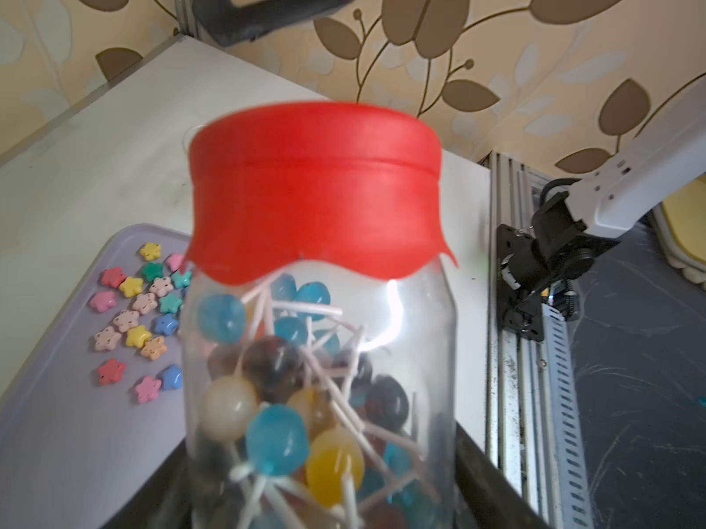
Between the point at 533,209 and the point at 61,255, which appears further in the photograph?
the point at 533,209

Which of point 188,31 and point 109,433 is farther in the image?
point 188,31

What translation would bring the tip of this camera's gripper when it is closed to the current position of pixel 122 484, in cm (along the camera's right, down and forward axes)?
(-19.9, 13.5, 15.4)

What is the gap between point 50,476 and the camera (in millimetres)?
237

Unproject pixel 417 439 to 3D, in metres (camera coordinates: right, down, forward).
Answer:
(0.014, 0.036, 0.067)

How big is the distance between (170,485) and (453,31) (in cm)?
68.9

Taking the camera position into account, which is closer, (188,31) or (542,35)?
(542,35)

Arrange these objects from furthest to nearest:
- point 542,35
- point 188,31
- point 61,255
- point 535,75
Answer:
point 188,31 → point 535,75 → point 542,35 → point 61,255

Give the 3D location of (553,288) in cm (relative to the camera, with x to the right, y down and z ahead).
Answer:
(32.1, 3.6, 50.6)

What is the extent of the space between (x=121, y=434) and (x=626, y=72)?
858 millimetres

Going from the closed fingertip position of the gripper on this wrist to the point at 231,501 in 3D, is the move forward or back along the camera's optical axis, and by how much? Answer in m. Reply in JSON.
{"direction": "back", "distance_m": 0.038}

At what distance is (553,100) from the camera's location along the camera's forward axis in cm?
58.9

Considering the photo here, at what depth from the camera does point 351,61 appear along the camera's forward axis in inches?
24.44

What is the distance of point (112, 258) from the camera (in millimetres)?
338

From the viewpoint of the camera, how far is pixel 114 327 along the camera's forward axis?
0.993 feet

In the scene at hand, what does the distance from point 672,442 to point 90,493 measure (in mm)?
696

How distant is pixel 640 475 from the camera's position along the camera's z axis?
0.405 metres

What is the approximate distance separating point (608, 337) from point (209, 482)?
2.059 ft

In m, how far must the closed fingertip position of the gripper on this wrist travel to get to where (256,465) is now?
0.041

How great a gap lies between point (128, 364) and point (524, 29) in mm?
739

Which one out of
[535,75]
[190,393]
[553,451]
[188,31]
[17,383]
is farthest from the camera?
[188,31]

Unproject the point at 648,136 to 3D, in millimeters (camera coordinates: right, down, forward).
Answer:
(299, -123, 327)

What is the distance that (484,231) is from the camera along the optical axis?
552mm

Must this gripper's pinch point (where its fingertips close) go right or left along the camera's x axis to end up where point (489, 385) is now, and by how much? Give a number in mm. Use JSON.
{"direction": "right", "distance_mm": 187}

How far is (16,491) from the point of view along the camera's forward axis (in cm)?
22.7

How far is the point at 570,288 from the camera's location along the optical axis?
52.8cm

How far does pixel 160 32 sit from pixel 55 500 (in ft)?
2.401
